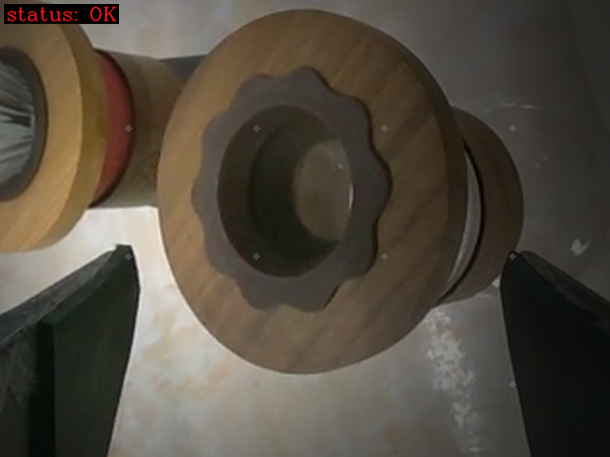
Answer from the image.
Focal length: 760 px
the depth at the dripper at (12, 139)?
272 mm
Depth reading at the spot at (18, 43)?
288 mm
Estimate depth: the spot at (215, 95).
221 mm
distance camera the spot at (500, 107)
319 mm
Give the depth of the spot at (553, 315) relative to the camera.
118 mm
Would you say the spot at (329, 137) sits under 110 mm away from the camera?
no
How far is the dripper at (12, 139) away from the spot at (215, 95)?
94 mm
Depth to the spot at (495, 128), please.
321 mm
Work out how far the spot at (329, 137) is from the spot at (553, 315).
116 mm
